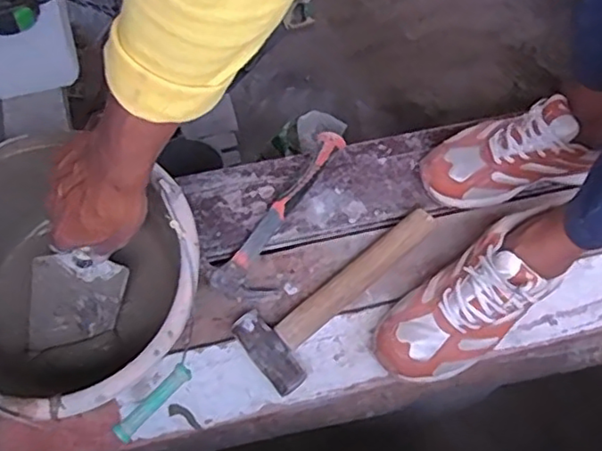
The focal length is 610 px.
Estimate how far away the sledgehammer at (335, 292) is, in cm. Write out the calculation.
Edge pixels: (253, 362), (432, 218)
Actual size across the view ≈ 28.6 cm
Size in the image = √((432 - 253)² + (362 - 218)²) = 230 px
Depth = focal length × actual size / size in the image = 610 × 28.6 / 230 = 75.9 cm
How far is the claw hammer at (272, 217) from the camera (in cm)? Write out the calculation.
Edge pixels: (339, 121), (234, 296)
Actual size across the view ≈ 26.5 cm
Size in the image = √((339 - 234)² + (296 - 121)²) = 204 px
Depth = focal length × actual size / size in the image = 610 × 26.5 / 204 = 79.2 cm
